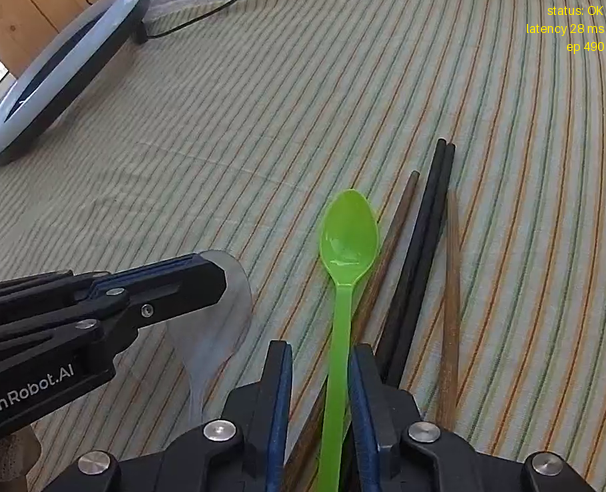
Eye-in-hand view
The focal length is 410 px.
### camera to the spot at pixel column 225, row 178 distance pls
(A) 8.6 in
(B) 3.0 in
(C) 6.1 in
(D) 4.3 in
(A)

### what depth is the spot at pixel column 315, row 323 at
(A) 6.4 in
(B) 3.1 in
(A)

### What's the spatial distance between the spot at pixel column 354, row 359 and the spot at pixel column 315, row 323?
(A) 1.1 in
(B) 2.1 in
(B)

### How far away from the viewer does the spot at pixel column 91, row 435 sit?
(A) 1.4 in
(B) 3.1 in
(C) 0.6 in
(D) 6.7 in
(D)

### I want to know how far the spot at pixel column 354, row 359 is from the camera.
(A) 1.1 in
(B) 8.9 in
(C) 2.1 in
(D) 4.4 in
(D)

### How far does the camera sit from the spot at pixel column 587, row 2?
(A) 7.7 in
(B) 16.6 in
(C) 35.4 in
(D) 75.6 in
(A)

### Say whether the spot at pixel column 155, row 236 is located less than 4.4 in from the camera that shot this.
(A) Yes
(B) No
(B)

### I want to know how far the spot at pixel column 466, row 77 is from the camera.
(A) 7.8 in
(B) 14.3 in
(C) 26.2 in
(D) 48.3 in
(A)

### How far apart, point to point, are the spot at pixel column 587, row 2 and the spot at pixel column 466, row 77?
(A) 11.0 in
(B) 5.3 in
(B)

